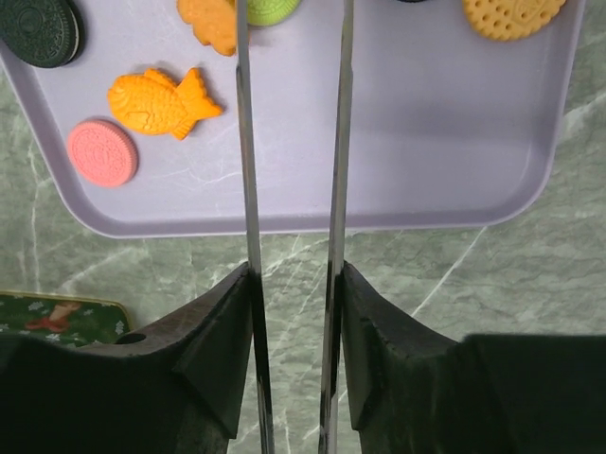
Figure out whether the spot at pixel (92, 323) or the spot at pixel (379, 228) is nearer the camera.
The spot at pixel (379, 228)
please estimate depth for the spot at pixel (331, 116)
21.6 cm
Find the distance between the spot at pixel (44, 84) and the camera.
22.8 cm
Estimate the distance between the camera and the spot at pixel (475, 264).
25.3 cm
